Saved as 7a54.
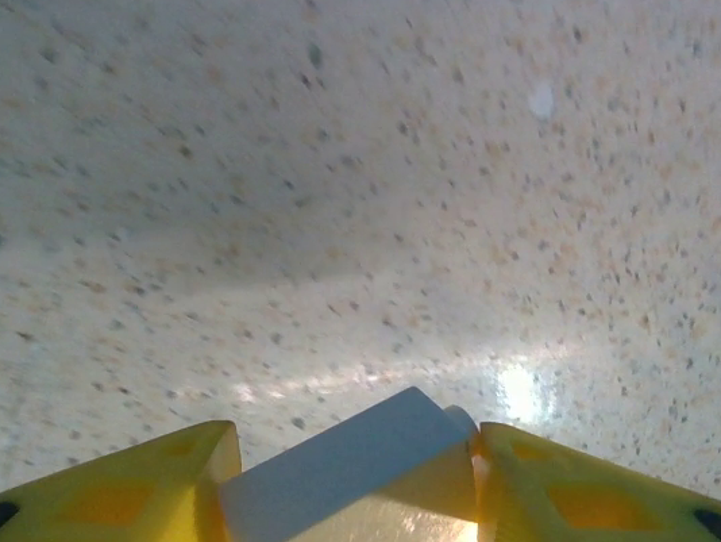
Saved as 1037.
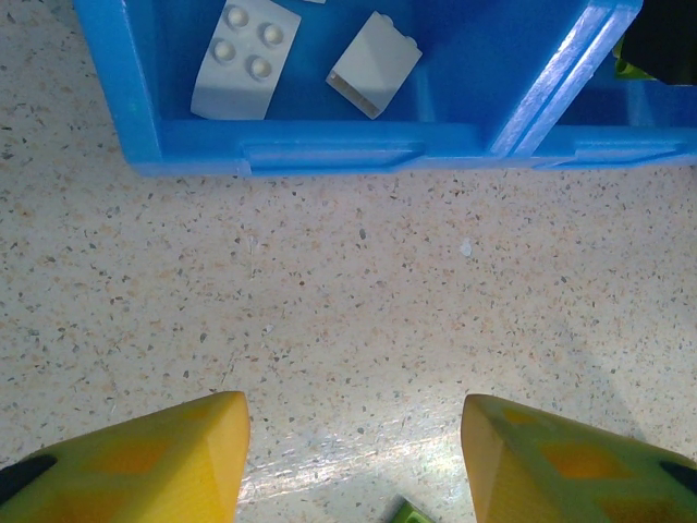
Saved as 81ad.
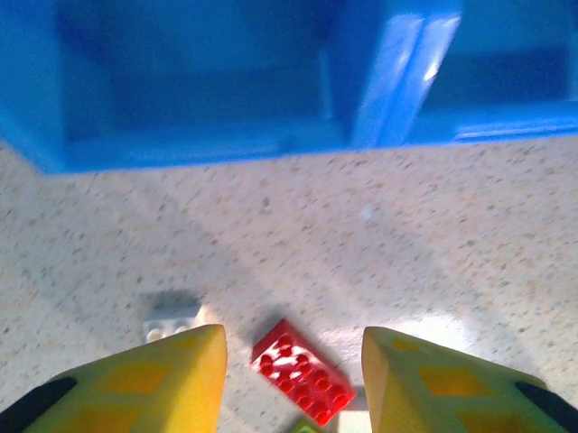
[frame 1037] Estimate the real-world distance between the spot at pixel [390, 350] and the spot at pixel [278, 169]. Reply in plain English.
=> The Euclidean distance from the spot at pixel [390, 350] to the spot at pixel [278, 169] measures 11.6 cm.
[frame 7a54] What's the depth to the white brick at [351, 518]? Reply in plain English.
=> Seen from the camera, the white brick at [351, 518] lies at a depth of 8.0 cm.
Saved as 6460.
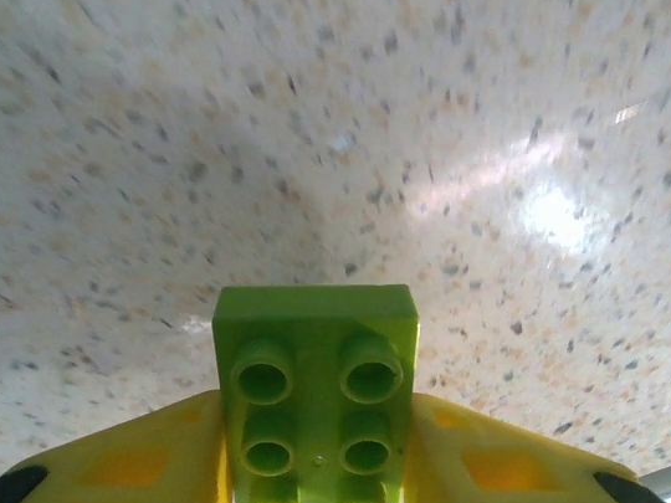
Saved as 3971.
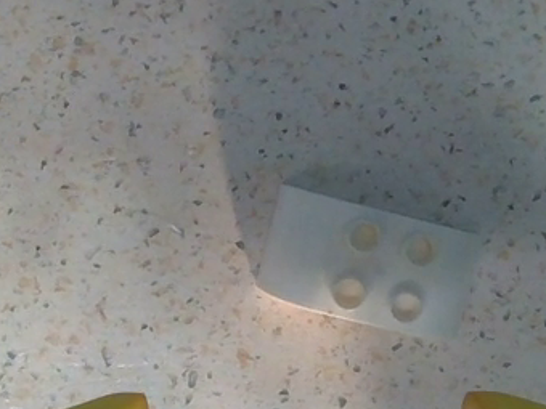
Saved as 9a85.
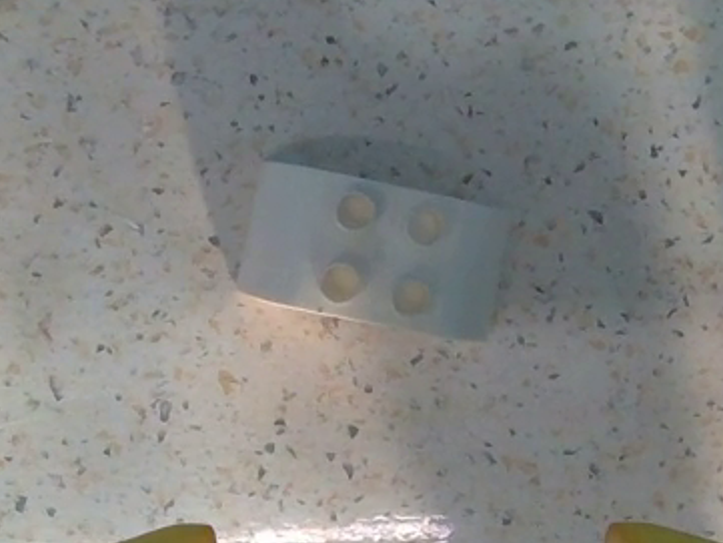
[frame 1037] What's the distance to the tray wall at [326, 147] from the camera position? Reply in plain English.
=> In camera coordinates, the tray wall at [326, 147] has a depth of 16.2 cm.
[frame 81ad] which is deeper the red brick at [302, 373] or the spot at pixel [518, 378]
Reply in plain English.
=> Of the red brick at [302, 373] and the spot at pixel [518, 378], the more distant from the viewpoint is the red brick at [302, 373].
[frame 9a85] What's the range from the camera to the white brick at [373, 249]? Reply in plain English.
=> The white brick at [373, 249] has a depth from the camera of 17.4 cm.
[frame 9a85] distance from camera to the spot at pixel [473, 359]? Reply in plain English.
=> Looking through the camera, the spot at pixel [473, 359] is about 19.9 cm away.
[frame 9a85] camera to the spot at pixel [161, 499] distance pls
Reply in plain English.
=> The camera is separated from the spot at pixel [161, 499] by 19.7 cm.
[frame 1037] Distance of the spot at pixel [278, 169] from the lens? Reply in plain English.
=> The spot at pixel [278, 169] is at a depth of 17.4 cm.
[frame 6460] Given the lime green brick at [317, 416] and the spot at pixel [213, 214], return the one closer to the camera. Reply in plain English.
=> Measured from the camera, the closer of the lime green brick at [317, 416] and the spot at pixel [213, 214] is the lime green brick at [317, 416].
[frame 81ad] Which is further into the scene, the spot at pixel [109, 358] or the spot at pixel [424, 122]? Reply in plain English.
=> Comparing how far the spot at pixel [109, 358] and the spot at pixel [424, 122] are from the camera, the farther is the spot at pixel [424, 122].
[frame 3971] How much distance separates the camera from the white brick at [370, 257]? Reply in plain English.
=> Relative to the camera, the white brick at [370, 257] sits at a depth of 17.0 cm.
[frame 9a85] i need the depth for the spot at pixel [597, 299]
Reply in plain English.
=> Seen from the camera, the spot at pixel [597, 299] lies at a depth of 20.0 cm.
